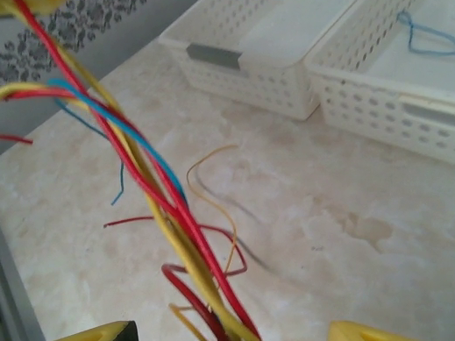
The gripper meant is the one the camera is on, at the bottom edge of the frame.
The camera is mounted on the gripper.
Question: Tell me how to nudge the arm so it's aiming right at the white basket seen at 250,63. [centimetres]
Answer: 2.1 cm to the right; 5.3 cm up

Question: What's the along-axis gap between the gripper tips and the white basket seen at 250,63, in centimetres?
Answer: 29.6 cm

